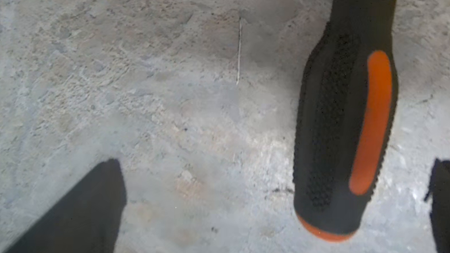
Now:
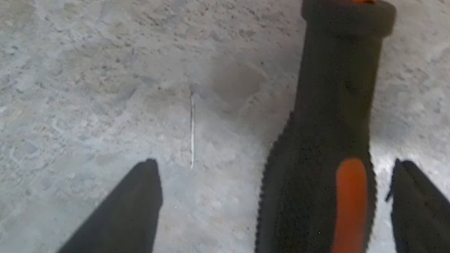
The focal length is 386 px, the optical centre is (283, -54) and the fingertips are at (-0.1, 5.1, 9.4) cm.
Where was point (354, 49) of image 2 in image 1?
out of view
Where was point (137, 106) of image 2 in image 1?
[192, 30]
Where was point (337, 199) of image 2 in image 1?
[368, 83]
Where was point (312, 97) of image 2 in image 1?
out of view
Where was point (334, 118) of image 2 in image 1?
[365, 17]
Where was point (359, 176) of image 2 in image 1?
[385, 69]
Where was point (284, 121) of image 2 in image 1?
[317, 39]
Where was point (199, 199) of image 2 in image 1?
[242, 112]
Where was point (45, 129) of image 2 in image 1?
[112, 49]
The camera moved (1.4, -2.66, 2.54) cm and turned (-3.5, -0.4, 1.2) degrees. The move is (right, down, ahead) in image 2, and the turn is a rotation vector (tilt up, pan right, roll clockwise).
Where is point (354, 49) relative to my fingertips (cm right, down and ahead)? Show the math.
Match in image 1: out of view, so can't triangulate
Depth by eye ~ 9.7 cm
Right of the camera ~ 1.8 cm
Down from the camera ~ 2.4 cm
From the fingertips = (right, down, depth) - fingertips = (1.8, 2.4, 9.7) - (-0.1, 5.1, 9.4) = (1.9, -2.7, 0.3) cm
Is that point where the fingertips would close? no
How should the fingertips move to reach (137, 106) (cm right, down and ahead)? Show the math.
Match in image 1: (192, 30)
Lens distortion: small
Corrected for the turn = (192, 30) rotated by (3.5, 0.4, -1.2) degrees = (197, 7)
Disparity in y = 7 - 106 = -99 px
Pixels from centre = 7 - (-54) = 61 px
Depth = (focal length * move down - pixels from centre * move ahead) / disparity = (386 * (-2.66) - 61 * 2.54) / (-99) = (-1026.76 - 154.94) / (-99) = -1181.7 / (-99) = 11.9 cm
Right of the camera ~ -4.5 cm
Down from the camera ~ 4.6 cm
From the fingertips = (right, down, depth) - fingertips = (-4.5, 4.6, 11.9) - (-0.1, 5.1, 9.4) = (-4.4, -0.5, 2.5) cm
Is that point where the fingertips would close? no
